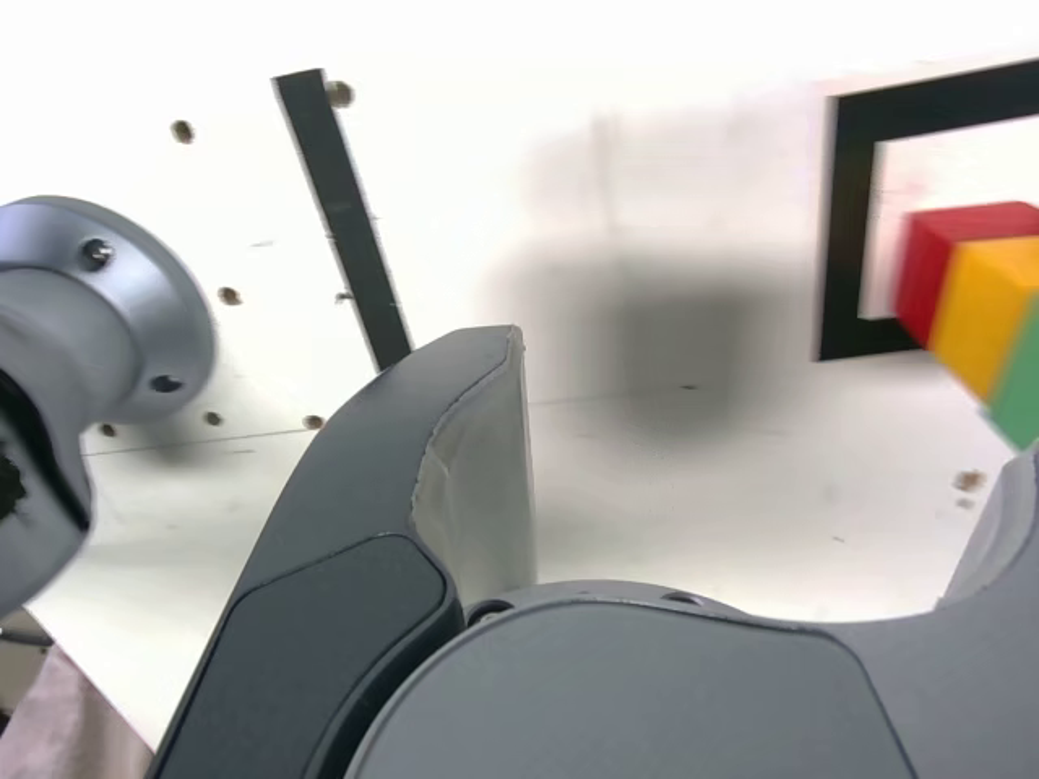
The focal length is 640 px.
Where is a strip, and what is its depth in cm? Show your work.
Pixel: (344, 210)
Opposite edges: (324, 225), (367, 209)
Span in pixels = √((367 − 324)² + (225 − 209)²) = 46 px
Real span ≈ 1.9 cm
Depth = focal length × real span ÷ span in pixels = 640 × 1.9 ÷ 46 = 26.4 cm
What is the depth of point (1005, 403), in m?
0.186
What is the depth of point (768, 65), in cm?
21.2
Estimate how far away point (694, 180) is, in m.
0.234
